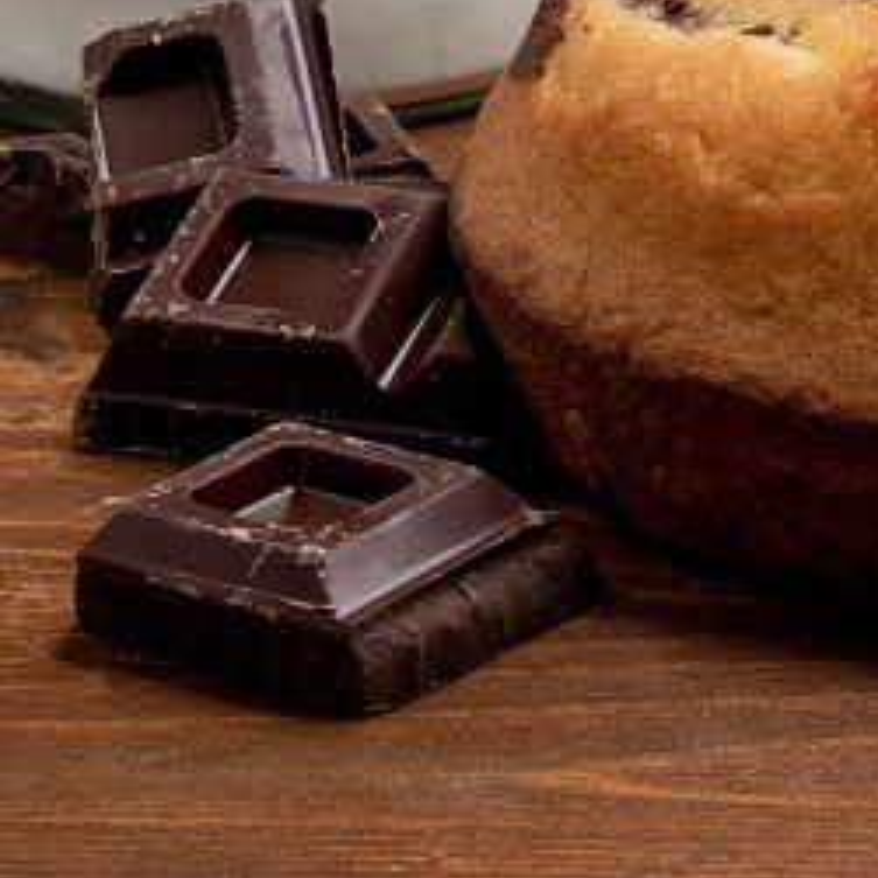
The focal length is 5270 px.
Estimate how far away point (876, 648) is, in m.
0.666
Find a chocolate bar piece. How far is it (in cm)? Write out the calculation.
Position in the image: (334, 571)
Opposite edges: (82, 564), (599, 578)
Size in the image = √((599 − 82)² + (578 − 564)²) = 517 px
Physical size ≈ 6.5 cm
Depth = focal length × physical size ÷ size in the image = 5270 × 6.5 ÷ 517 = 66.3 cm
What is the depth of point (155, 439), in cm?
71.7
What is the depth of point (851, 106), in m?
0.675
